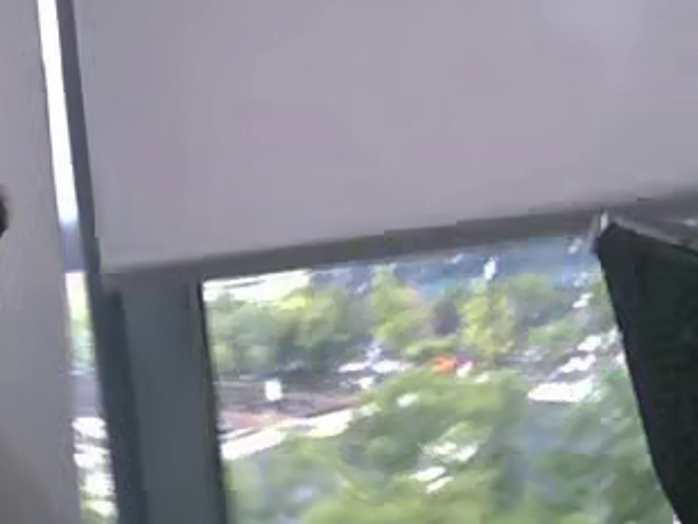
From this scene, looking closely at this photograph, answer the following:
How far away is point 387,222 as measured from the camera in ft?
2.867

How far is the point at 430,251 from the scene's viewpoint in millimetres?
879

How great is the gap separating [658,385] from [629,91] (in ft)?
2.379

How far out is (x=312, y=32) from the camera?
0.870 m

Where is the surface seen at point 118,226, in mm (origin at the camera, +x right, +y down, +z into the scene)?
(-266, -40, 997)

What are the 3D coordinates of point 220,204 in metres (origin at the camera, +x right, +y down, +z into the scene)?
(-0.139, -0.063, 0.943)

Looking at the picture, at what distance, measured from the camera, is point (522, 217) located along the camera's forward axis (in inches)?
32.81

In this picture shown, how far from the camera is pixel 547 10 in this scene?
78.3 cm

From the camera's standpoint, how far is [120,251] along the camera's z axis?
99.7cm

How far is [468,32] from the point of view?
2.664 ft

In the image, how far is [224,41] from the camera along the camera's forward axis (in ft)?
2.992

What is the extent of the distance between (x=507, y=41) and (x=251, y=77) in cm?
26.3

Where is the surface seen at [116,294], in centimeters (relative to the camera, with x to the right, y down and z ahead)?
(-28.1, 3.9, 104.8)

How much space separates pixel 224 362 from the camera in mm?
1036
